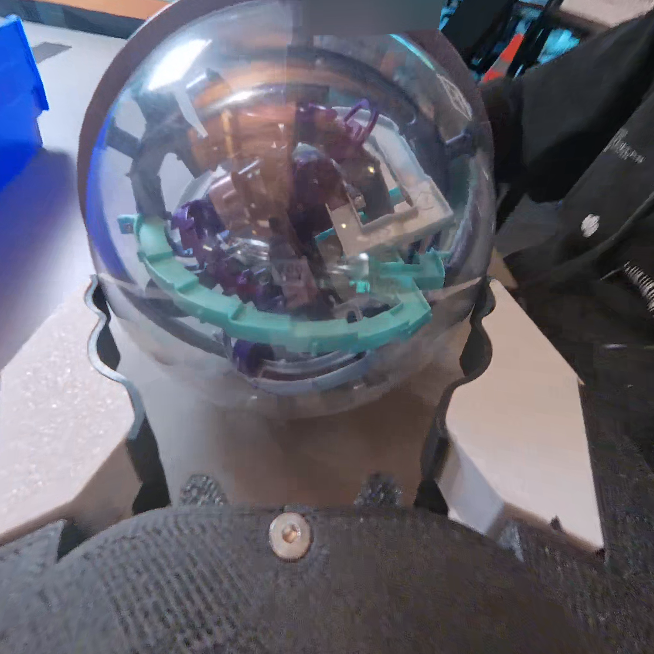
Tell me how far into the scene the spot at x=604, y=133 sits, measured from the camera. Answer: Somewhere near 0.317 m.
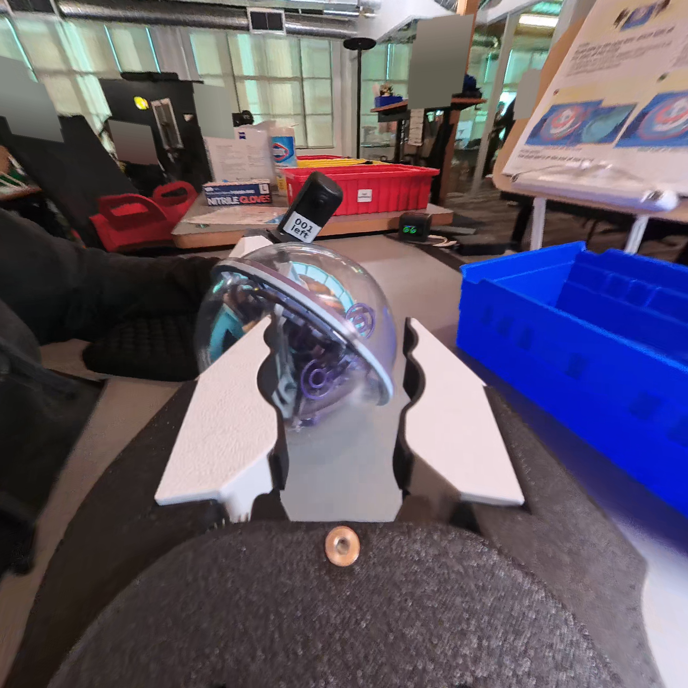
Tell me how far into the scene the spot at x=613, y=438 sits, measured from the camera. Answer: Somewhere near 0.228 m.
